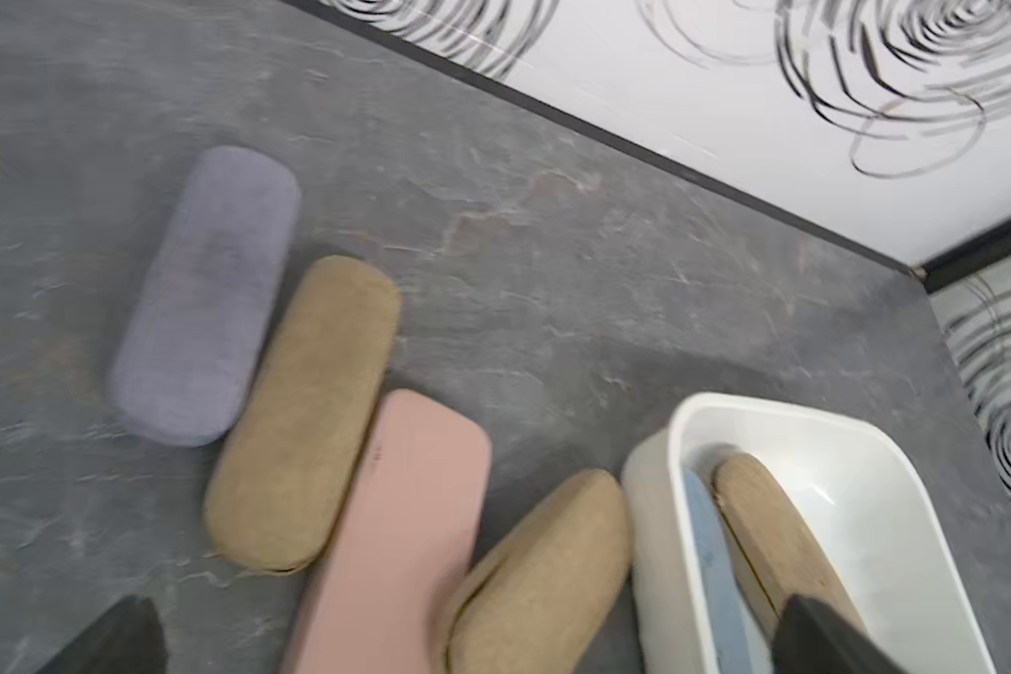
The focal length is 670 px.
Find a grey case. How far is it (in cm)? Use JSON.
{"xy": [196, 328], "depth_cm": 31.6}
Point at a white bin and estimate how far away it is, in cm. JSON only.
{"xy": [853, 486], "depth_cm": 49.6}
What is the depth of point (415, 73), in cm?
53.3
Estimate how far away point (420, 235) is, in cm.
45.8
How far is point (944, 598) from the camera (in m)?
0.448
